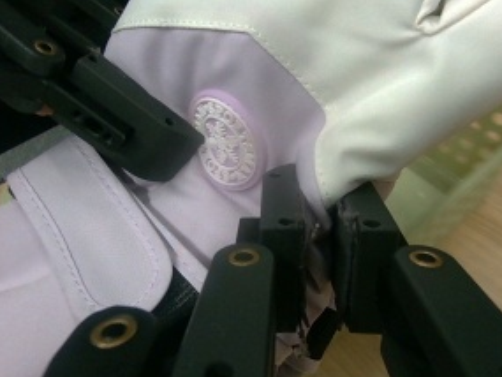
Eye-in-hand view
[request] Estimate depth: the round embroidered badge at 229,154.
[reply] Its depth is about 10.1cm.
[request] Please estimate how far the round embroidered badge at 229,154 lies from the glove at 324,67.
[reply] Just about 3.3cm.
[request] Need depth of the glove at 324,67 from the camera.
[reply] 8.9cm or so.
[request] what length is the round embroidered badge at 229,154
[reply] That's around 2.6cm.
